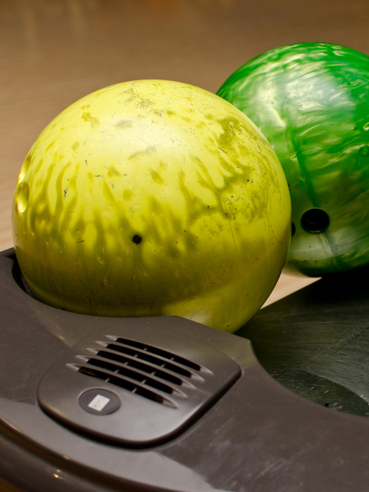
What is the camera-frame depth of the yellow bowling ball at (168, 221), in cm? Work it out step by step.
Edge pixels: (12, 206), (291, 206)
Real size across the view ≈ 22.3 cm
Apparent size = 291 − 12 = 279 px
Focal length ≈ 680 px
Distance = focal length × real size ÷ apparent size = 680 × 22.3 ÷ 279 = 54.4 cm
